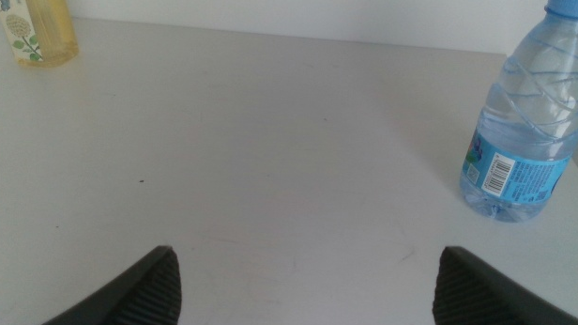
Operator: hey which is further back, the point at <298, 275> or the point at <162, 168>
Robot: the point at <162, 168>
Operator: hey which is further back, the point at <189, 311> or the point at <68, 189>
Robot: the point at <68, 189>
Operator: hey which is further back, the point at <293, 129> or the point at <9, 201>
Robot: the point at <293, 129>
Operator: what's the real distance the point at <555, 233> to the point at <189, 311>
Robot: ~27.6 cm
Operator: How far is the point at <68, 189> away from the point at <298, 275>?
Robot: ~20.0 cm
